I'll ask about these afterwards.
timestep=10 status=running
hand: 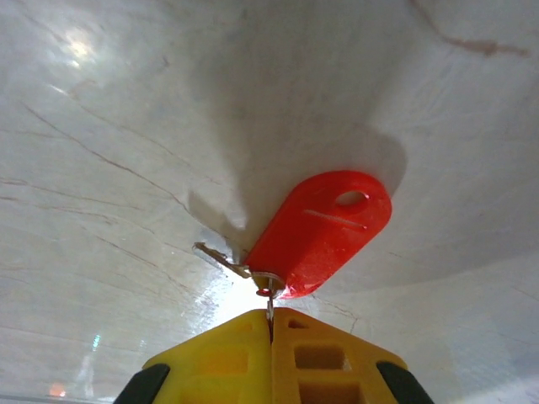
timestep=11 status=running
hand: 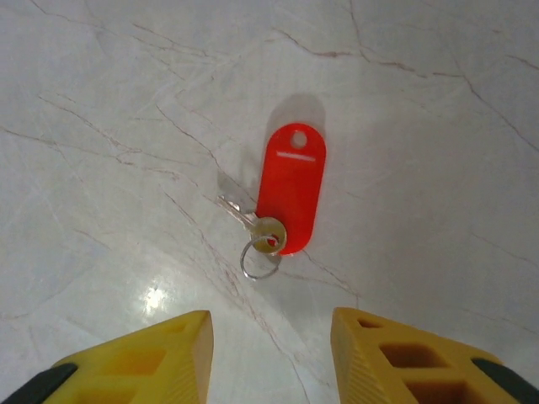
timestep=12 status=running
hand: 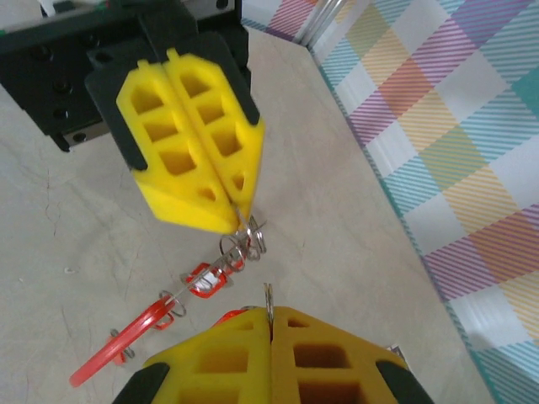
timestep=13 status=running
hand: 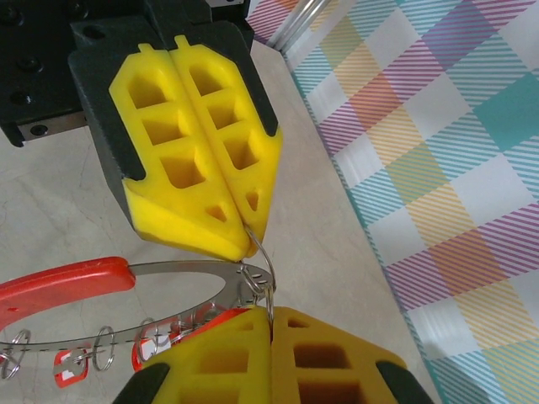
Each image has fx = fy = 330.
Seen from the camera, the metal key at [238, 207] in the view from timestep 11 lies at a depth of 5.0 in.
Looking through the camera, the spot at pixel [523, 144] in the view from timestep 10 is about 2.3 in away.
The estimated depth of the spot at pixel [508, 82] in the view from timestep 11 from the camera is 4.4 in.
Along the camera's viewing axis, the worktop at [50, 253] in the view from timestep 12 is 11.5 in out.
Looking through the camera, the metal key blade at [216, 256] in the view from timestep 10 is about 3.2 in away.
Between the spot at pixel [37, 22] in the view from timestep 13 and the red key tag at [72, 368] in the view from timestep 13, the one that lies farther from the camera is the red key tag at [72, 368] in the view from timestep 13.
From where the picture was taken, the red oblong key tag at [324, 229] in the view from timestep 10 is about 2.8 in away.
